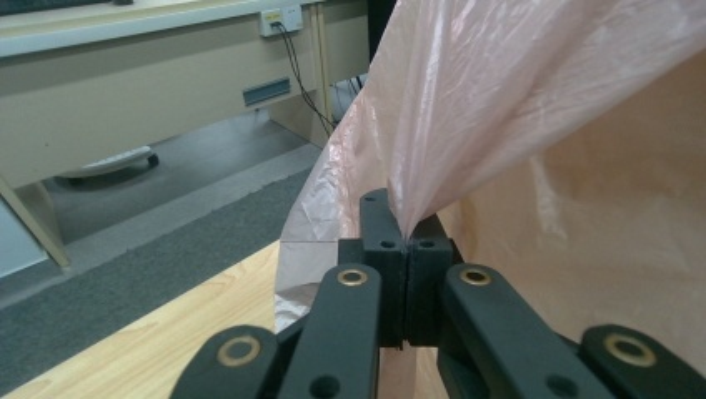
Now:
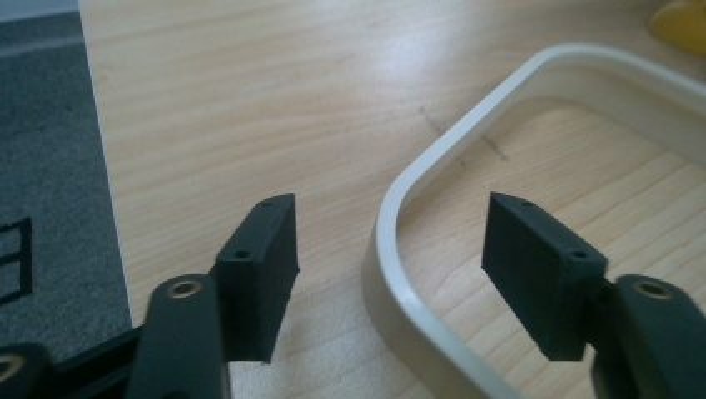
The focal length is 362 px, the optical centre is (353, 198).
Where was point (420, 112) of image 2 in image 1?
out of view
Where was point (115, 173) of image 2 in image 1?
out of view
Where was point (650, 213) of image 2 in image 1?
out of view
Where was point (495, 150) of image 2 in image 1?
out of view
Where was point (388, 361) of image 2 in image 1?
out of view
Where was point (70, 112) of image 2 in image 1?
out of view
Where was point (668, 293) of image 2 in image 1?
on the gripper
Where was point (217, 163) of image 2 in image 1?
out of view
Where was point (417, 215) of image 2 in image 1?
out of view
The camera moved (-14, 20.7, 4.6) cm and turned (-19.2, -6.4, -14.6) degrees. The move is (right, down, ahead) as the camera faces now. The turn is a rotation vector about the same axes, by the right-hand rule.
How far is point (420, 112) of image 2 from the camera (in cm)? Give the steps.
Same point in image 1: out of view, so can't triangulate
Depth ≈ 18.9 cm
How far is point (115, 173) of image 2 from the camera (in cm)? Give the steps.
Same point in image 1: out of view, so can't triangulate
Depth ≈ 15.4 cm
